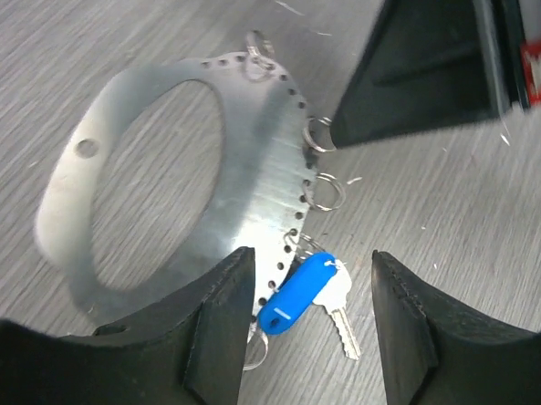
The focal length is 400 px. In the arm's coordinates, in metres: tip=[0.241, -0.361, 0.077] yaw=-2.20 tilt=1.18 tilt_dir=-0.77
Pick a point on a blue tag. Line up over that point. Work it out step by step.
Blue tag: pixel (288, 304)
Spot straight below the gripper: (278, 274)
Error right in the picture ≈ 0.003 m
Error up in the picture ≈ -0.015 m
Picture right, in the arm's axes = (cos(yaw), sin(yaw)) = (cos(-2.20), sin(-2.20)) = (-0.589, -0.808)
Picture up, in the arm's axes = (-sin(yaw), cos(yaw)) = (0.808, -0.589)
Move = error right × picture right + error up × picture up = 0.003 × (-0.589, -0.808) + (-0.015) × (0.808, -0.589) = (-0.014, 0.006) m
Goal = tip + move = (0.241, -0.361) + (-0.014, 0.006) = (0.227, -0.355) m
Length of the move = √((-0.014)² + 0.006²) = 0.015 m
Lined up to begin with (within 0.02 m)? 0.015 < 0.02, so yes
